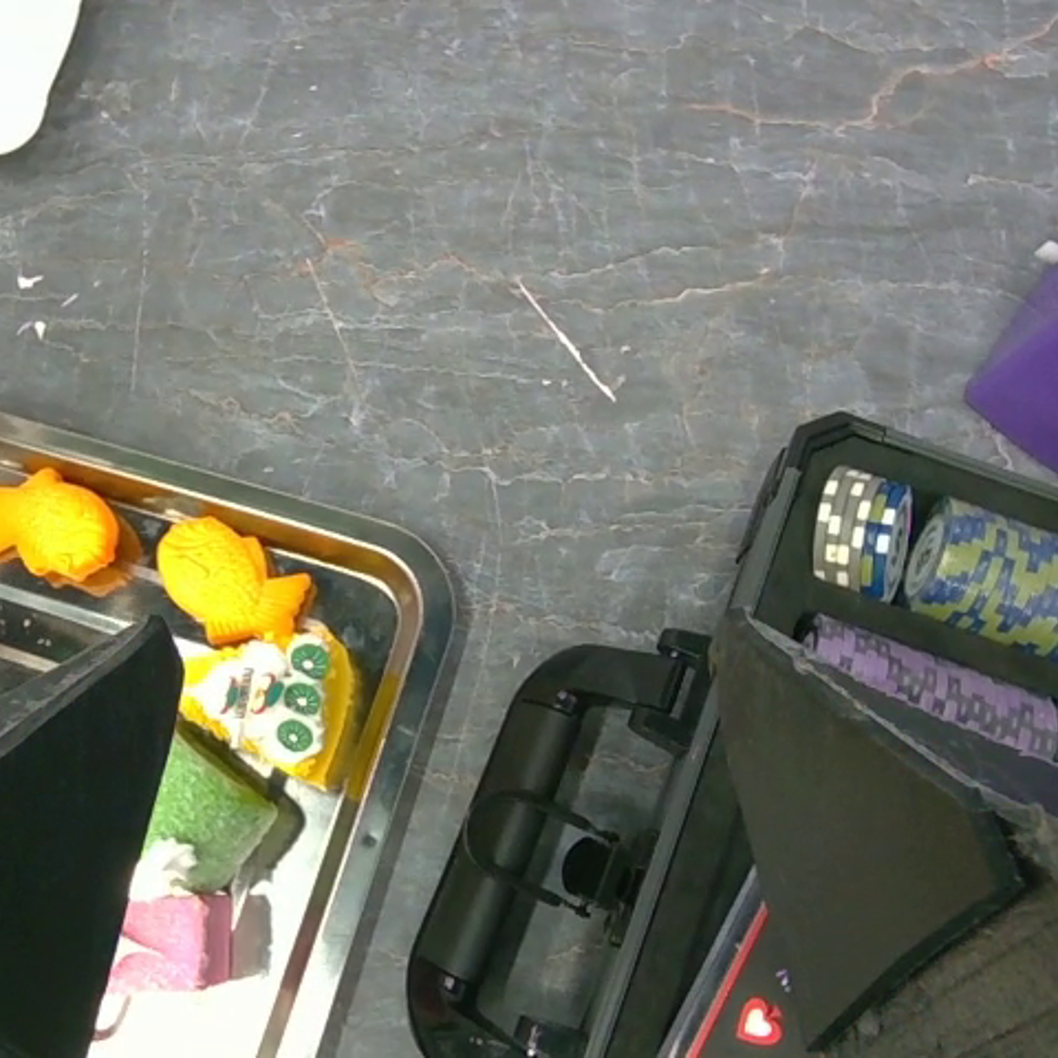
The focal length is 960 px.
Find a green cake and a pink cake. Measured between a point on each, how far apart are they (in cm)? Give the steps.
Green cake: at (214, 814), depth ≈ 29.0 cm
Pink cake: at (175, 926), depth ≈ 28.7 cm
Offset across the image ≈ 3.5 cm
Depth offset = 29.0 - 28.7 = 0.3 cm
Straight-line distance = √(offset across the image² + depth offset²) = √(3.5² + 0.3²) = 3.5 cm
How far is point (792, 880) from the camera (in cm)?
11.6
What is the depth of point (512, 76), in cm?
43.1
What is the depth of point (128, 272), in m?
0.407
